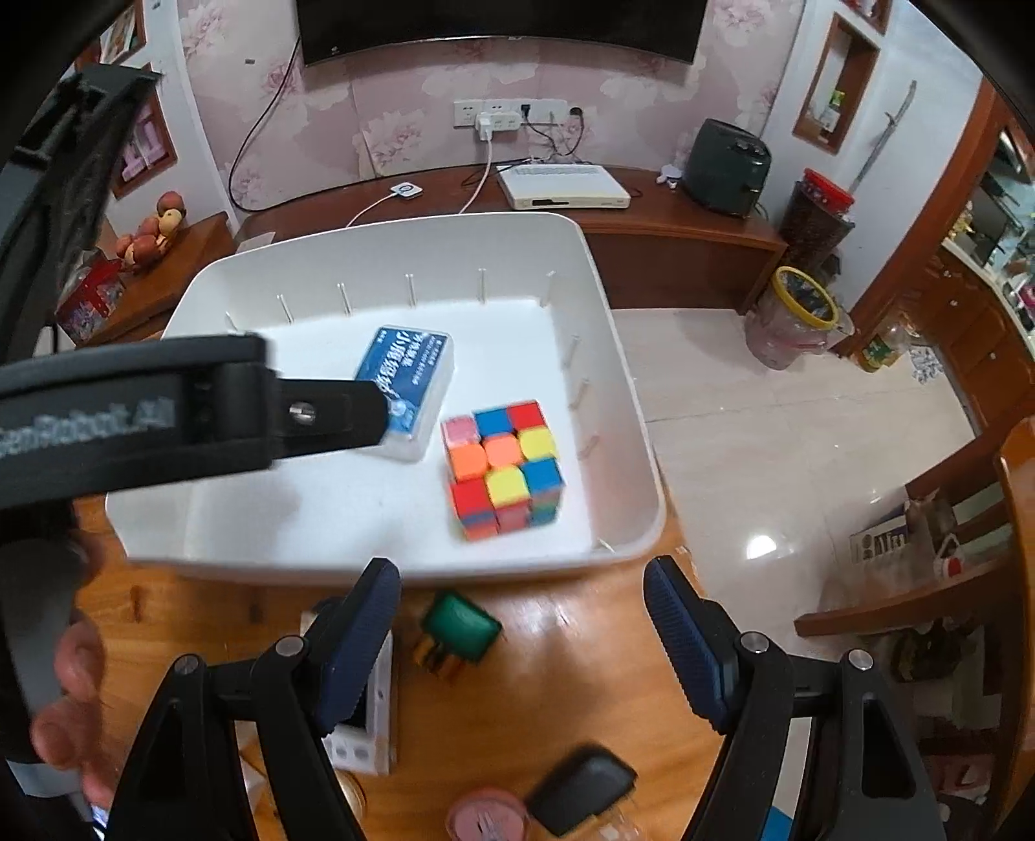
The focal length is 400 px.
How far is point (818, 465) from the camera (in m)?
1.002
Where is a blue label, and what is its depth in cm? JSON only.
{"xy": [408, 382], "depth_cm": 23.3}
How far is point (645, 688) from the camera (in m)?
0.196
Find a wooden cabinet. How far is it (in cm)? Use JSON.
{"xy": [647, 214], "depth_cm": 89.0}
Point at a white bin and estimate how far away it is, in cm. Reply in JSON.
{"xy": [621, 363], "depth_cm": 18.5}
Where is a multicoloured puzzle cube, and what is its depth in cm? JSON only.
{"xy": [505, 473], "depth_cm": 18.7}
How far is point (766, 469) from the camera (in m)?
0.984
